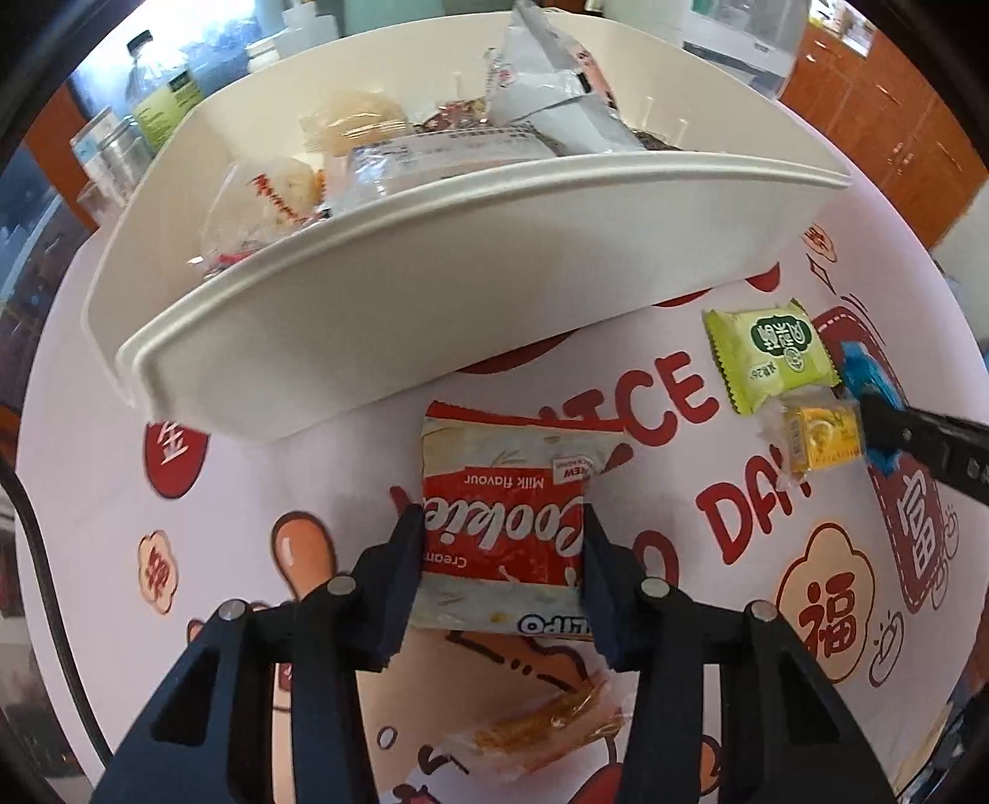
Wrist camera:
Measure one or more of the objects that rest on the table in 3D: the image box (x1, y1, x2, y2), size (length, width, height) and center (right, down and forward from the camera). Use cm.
- green snack packet: [703, 299, 840, 415], [6.9, 4.6, 1.8], [12.9, -2.4, 14.1] cm

